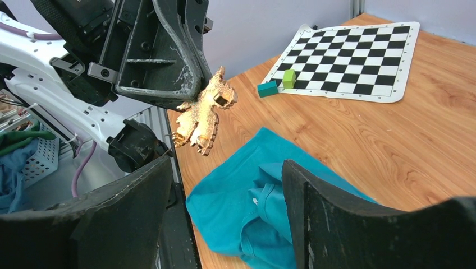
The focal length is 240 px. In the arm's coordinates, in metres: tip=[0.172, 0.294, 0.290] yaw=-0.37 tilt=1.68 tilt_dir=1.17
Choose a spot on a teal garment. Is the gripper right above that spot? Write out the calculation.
Teal garment: pixel (235, 200)
Spot straight below the gripper: (226, 162)
Offset right in the image ≈ -0.073 m, after correcting for the viewing angle (in raw pixels, the point is right of the landing spot)
Offset up in the image ≈ 0.127 m, after correcting for the viewing angle (in raw pixels, the point is below the landing spot)
Image right, in the arm's axes = (cos(yaw), sin(yaw)) = (cos(-0.37), sin(-0.37)) = (0.932, -0.362)
Image up, in the arm's axes = (-sin(yaw), cos(yaw)) = (0.362, 0.932)
Move = offset right × image right + offset up × image up = -0.073 × (0.932, -0.362) + 0.127 × (0.362, 0.932) = (-0.022, 0.145) m
New position = tip + move = (0.172, 0.294) + (-0.022, 0.145) = (0.150, 0.439) m
Distance to move = √((-0.022)² + 0.145²) = 0.147 m
Lined up (within 0.02 m)? 0.147 ≥ 0.02, so no
